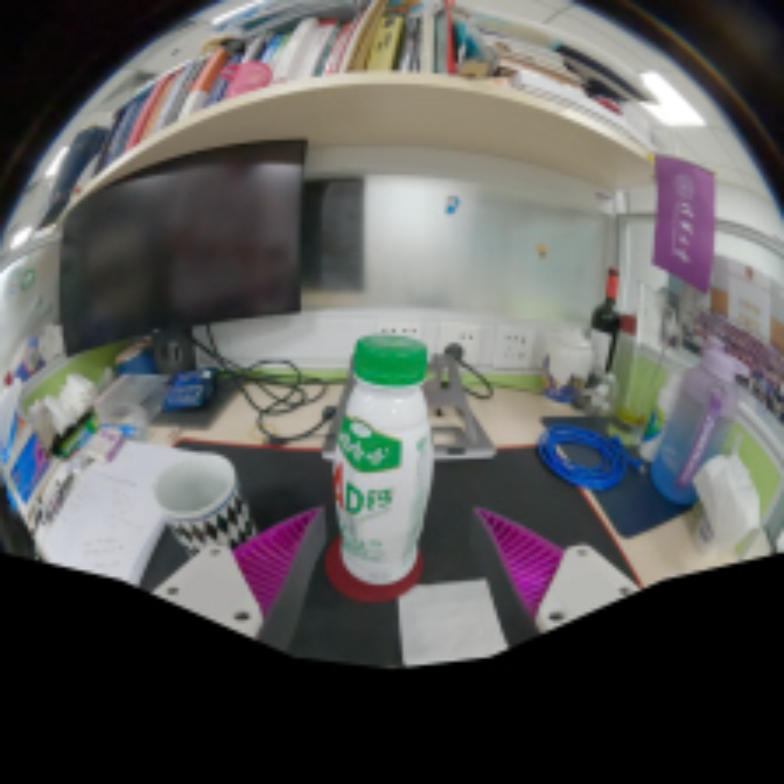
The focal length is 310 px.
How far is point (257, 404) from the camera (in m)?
0.523
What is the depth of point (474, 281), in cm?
56.2
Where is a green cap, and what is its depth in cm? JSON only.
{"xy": [383, 362], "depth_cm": 14.3}
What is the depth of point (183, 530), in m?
0.168
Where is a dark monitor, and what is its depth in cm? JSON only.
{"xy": [201, 239], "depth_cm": 38.7}
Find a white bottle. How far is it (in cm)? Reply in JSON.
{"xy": [386, 442], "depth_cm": 15.1}
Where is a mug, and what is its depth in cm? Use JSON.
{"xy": [201, 498], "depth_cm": 22.9}
